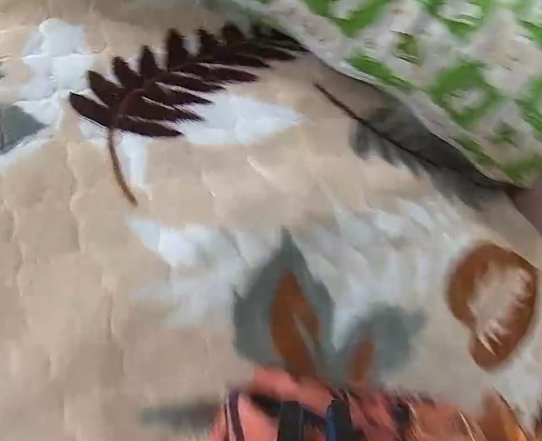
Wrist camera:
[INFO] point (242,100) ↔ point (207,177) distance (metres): 0.056
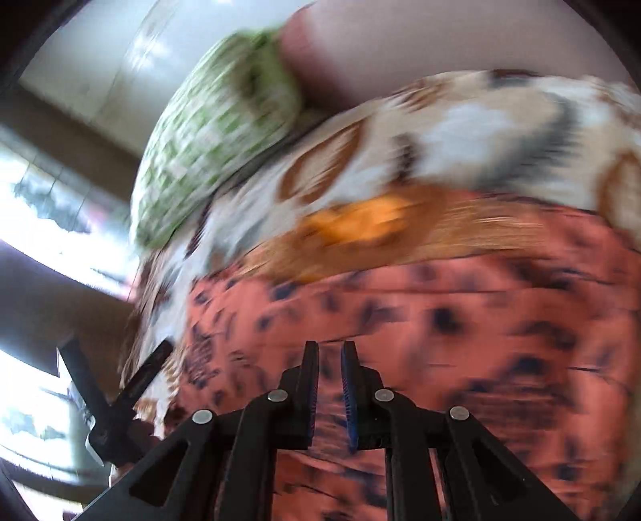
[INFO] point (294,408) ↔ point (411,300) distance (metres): 0.114
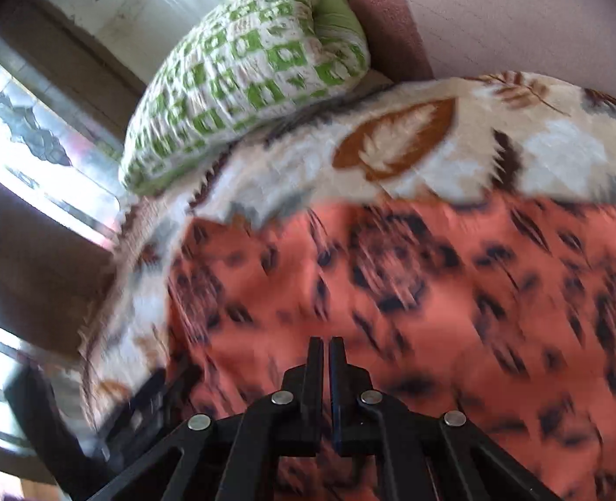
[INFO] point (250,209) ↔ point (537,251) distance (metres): 0.315
